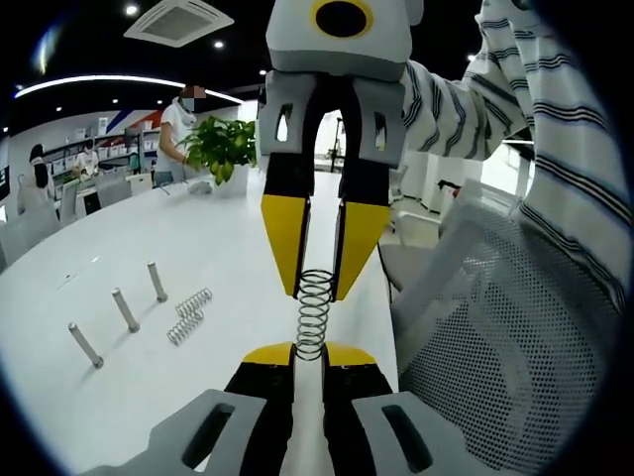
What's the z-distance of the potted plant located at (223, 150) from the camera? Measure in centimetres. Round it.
64 centimetres
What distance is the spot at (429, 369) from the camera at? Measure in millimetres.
166 millimetres
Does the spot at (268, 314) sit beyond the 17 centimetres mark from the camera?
Yes
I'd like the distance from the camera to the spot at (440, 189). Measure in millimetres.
3687 millimetres
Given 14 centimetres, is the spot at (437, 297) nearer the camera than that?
No
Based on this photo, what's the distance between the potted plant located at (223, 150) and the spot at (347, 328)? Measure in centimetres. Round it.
69 centimetres
